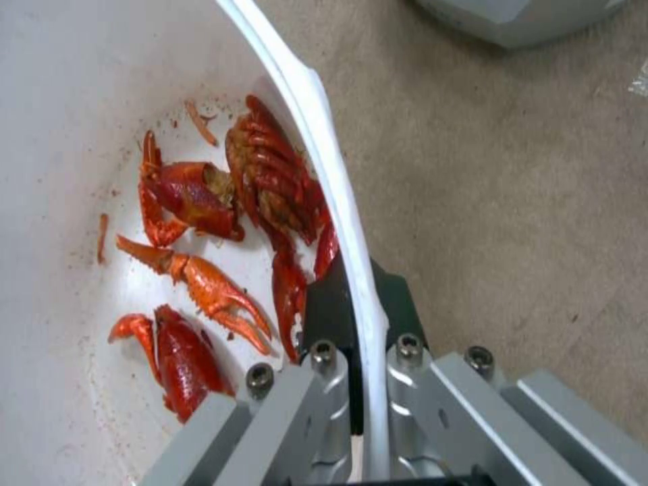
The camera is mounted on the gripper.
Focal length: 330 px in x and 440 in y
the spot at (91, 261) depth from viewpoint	21.0 centimetres
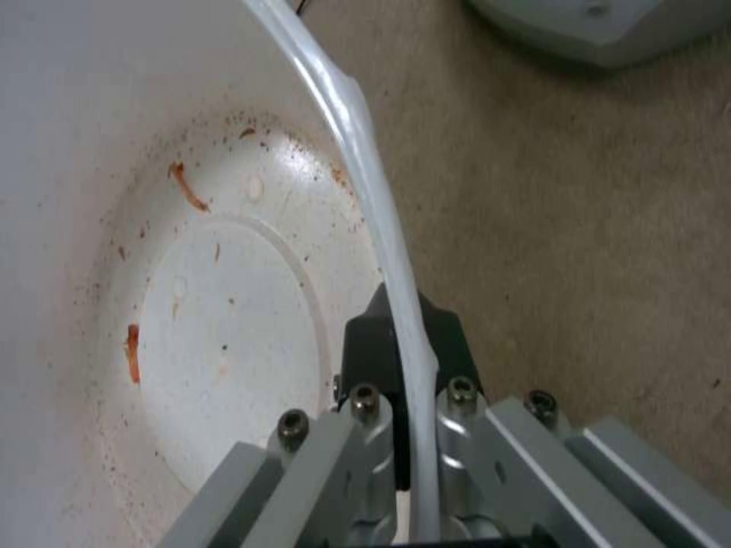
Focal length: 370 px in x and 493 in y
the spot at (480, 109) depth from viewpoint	67.7 centimetres
